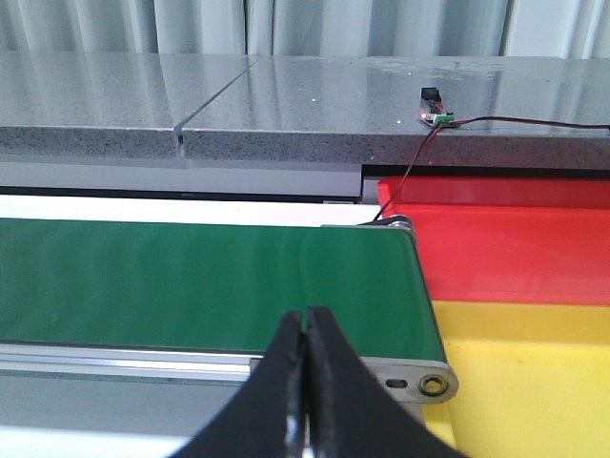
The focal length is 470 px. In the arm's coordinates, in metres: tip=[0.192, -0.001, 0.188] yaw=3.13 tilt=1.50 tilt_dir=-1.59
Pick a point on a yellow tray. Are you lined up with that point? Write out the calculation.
Yellow tray: pixel (534, 371)
Spot straight below the gripper: below the image
Error right in the image ≈ 0.158 m
Error up in the image ≈ 0.171 m
Image right, in the arm's axes = (cos(yaw), sin(yaw)) = (cos(3.13), sin(3.13)) = (-1.000, 0.012)
Image up, in the arm's axes = (-sin(yaw), cos(yaw)) = (-0.012, -1.000)
Move = error right × image right + error up × image up = 0.158 × (-1.000, 0.012) + 0.171 × (-0.012, -1.000) = (-0.160, -0.169) m
Goal = tip + move = (0.192, -0.001) + (-0.160, -0.169) = (0.032, -0.170) m
Length of the move = √((-0.160)² + (-0.169)²) = 0.233 m
Lined up (within 0.02 m)? 0.233 ≥ 0.02, so no
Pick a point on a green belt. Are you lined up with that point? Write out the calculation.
Green belt: pixel (210, 281)
Spot straight below the gripper: below the image
Error right in the image ≈ -0.070 m
Error up in the image ≈ 0.185 m
Image right, in the arm's axes = (cos(yaw), sin(yaw)) = (cos(3.13), sin(3.13)) = (-1.000, 0.012)
Image up, in the arm's axes = (-sin(yaw), cos(yaw)) = (-0.012, -1.000)
Move = error right × image right + error up × image up = -0.070 × (-1.000, 0.012) + 0.185 × (-0.012, -1.000) = (0.068, -0.186) m
Goal = tip + move = (0.192, -0.001) + (0.068, -0.186) = (0.260, -0.187) m
Length of the move = √(0.068² + (-0.186)²) = 0.198 m
Lined up (within 0.02 m)? 0.198 ≥ 0.02, so no
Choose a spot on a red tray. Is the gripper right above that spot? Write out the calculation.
Red tray: pixel (515, 248)
Spot straight below the gripper: below the image
Error right in the image ≈ 0.216 m
Error up in the image ≈ 0.347 m
Image right, in the arm's axes = (cos(yaw), sin(yaw)) = (cos(3.13), sin(3.13)) = (-1.000, 0.012)
Image up, in the arm's axes = (-sin(yaw), cos(yaw)) = (-0.012, -1.000)
Move = error right × image right + error up × image up = 0.216 × (-1.000, 0.012) + 0.347 × (-0.012, -1.000) = (-0.220, -0.344) m
Goal = tip + move = (0.192, -0.001) + (-0.220, -0.344) = (-0.028, -0.345) m
Length of the move = √((-0.220)² + (-0.344)²) = 0.408 m
Lined up (within 0.02 m)? 0.408 ≥ 0.02, so no
